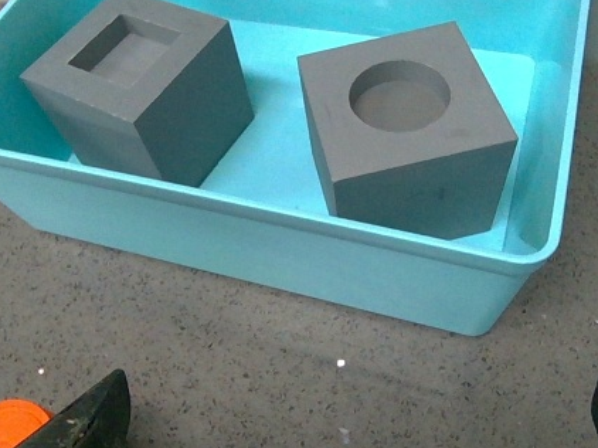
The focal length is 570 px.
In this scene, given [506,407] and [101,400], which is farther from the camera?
[506,407]

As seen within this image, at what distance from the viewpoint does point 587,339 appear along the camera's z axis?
0.289 m

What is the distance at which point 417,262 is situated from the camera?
23.7cm

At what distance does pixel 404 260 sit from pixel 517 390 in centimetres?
10.3

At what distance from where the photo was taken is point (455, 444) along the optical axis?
26.8 cm

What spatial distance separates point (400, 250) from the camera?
23.0cm

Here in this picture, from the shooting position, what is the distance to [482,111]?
0.275 metres

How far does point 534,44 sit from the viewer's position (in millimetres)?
393

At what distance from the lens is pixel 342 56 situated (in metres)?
0.310

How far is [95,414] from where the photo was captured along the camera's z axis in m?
0.082

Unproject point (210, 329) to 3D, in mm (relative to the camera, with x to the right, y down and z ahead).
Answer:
(-50, 60, 319)

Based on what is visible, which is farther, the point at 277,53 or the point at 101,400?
the point at 277,53

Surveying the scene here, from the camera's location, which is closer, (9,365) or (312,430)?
(312,430)

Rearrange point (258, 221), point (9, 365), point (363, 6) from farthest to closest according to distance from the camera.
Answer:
point (363, 6) > point (9, 365) > point (258, 221)

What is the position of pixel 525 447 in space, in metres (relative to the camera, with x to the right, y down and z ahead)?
(0.109, 0.107, 0.263)

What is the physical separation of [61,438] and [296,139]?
1.060 ft

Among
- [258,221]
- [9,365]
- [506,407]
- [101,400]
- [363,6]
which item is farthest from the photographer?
[363,6]

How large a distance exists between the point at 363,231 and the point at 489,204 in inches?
4.41

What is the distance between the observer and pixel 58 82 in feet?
1.067

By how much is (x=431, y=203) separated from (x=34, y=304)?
24.3cm

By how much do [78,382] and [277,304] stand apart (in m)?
0.119

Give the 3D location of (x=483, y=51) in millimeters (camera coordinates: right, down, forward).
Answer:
(133, -123, 410)

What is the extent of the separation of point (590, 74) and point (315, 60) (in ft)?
0.686
